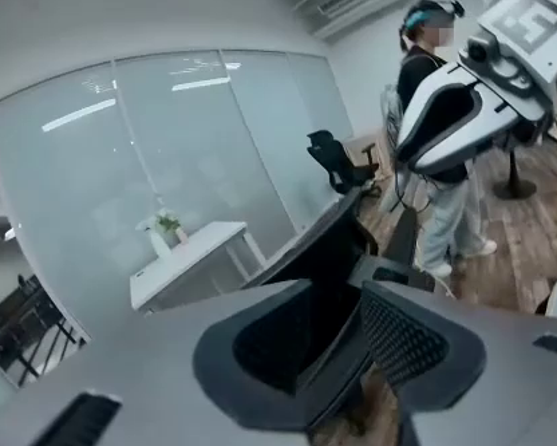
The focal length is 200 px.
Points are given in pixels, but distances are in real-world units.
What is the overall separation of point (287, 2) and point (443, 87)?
12.276ft

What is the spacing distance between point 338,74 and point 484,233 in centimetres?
327.0

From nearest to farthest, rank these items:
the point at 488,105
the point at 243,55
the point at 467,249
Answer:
the point at 488,105, the point at 467,249, the point at 243,55

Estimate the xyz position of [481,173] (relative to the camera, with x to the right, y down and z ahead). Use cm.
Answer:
(219.4, -47.6, 144.5)

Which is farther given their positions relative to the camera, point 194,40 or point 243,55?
point 243,55

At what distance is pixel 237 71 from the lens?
6.006 feet

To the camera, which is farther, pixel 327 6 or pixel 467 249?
pixel 327 6

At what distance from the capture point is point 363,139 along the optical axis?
2.565 m

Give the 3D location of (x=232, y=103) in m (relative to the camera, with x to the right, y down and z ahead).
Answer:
(-0.517, -1.151, 1.849)

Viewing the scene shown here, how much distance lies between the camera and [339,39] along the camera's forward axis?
242.0 centimetres

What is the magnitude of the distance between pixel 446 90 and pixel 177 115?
195.0cm

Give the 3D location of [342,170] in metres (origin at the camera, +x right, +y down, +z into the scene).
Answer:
(0.651, -0.544, 1.987)

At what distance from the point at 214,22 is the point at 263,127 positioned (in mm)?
1301

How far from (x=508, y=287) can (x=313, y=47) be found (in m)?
3.751

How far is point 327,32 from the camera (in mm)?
2338

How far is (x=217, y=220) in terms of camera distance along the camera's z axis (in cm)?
184.9

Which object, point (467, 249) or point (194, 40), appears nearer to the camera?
point (467, 249)

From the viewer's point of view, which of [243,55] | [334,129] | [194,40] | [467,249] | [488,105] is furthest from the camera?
[334,129]

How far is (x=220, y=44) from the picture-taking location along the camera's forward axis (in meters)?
1.656

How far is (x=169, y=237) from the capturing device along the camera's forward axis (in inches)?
62.04

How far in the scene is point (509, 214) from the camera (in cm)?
88.4

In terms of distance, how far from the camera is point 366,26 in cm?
203.4

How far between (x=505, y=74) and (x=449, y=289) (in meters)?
1.215
